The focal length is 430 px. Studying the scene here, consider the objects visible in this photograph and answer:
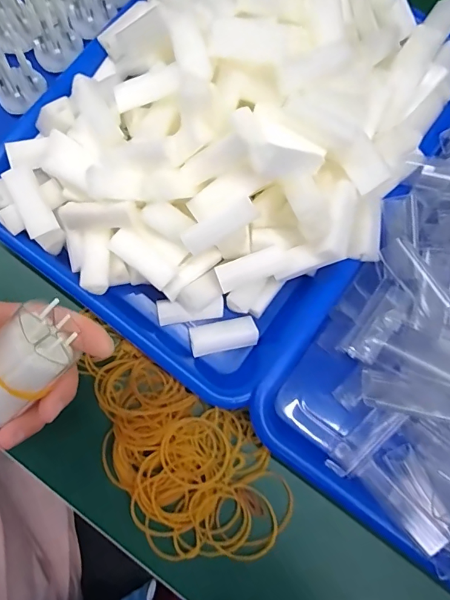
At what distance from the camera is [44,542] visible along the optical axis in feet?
1.164

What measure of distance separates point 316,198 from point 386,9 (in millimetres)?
168

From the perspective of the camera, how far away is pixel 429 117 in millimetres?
328

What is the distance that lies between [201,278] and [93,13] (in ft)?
0.788

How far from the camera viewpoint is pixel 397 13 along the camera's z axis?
31.3cm

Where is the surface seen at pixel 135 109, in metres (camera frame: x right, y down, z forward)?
(-0.061, -0.124, 0.266)

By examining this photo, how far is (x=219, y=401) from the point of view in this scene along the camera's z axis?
28.3cm

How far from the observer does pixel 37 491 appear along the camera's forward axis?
1.210ft

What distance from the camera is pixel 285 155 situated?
232 mm

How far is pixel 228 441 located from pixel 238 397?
0.037 metres

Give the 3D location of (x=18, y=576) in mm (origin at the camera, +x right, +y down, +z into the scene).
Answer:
(-155, 202, 302)

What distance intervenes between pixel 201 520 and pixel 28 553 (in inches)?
6.13

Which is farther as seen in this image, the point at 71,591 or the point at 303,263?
the point at 71,591

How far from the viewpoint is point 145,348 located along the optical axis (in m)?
0.286

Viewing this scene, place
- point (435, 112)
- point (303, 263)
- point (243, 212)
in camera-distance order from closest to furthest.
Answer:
point (243, 212) < point (303, 263) < point (435, 112)

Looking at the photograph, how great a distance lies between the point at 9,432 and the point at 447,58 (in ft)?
1.281

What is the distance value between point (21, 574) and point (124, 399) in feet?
0.525

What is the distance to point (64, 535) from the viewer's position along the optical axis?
1.195 feet

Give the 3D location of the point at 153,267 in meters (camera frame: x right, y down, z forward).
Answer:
(-0.048, -0.021, 0.263)

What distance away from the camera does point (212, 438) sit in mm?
294

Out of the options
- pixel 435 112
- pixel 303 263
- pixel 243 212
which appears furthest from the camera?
pixel 435 112

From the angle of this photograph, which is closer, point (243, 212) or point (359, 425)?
point (243, 212)
